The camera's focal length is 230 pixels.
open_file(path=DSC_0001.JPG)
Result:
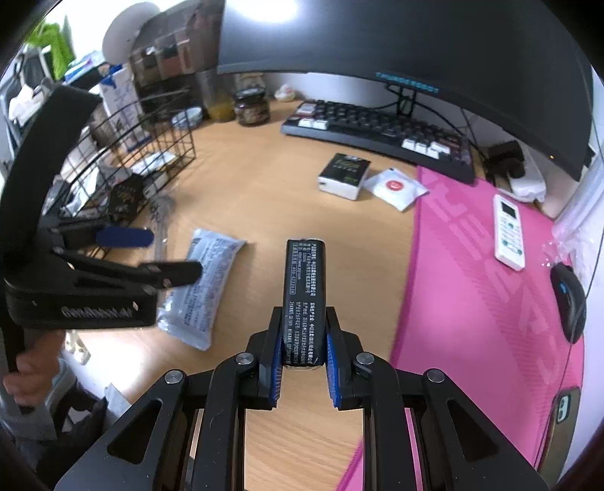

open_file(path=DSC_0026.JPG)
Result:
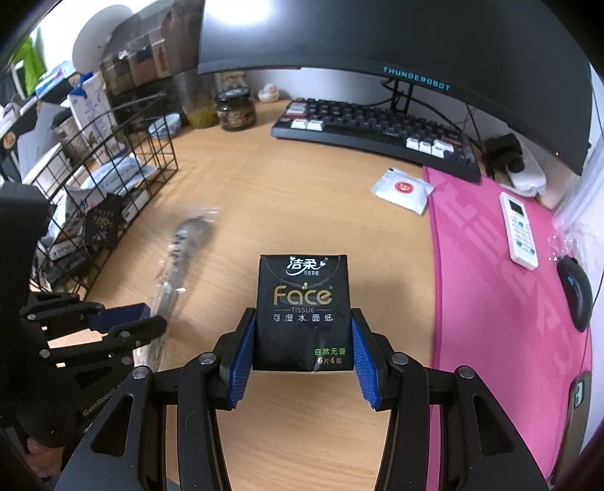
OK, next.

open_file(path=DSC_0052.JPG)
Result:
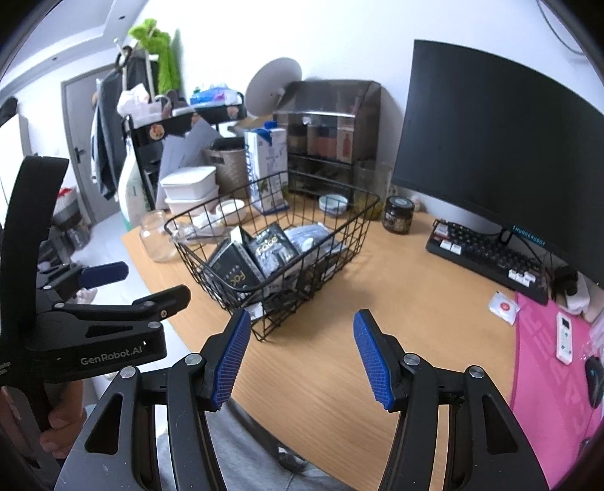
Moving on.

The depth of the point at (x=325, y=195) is 54.4 cm.
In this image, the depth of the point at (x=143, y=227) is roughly 37.0 cm.
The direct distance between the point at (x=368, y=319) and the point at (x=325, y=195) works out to 47.1 cm.
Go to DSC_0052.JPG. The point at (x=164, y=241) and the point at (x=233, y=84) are 73.9 cm apart.
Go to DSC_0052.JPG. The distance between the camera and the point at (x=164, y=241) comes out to 39.5 cm.
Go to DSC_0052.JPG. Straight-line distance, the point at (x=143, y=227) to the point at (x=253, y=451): 44.3 cm.
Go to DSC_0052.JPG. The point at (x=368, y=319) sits 10.6 cm from the camera.
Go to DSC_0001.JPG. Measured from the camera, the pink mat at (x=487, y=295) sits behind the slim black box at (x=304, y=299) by 7.6 cm.
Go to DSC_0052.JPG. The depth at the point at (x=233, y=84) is 72.9 cm.
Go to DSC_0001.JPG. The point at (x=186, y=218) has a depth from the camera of 25.5 cm.
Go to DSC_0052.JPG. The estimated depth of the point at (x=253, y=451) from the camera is 26.7 cm.
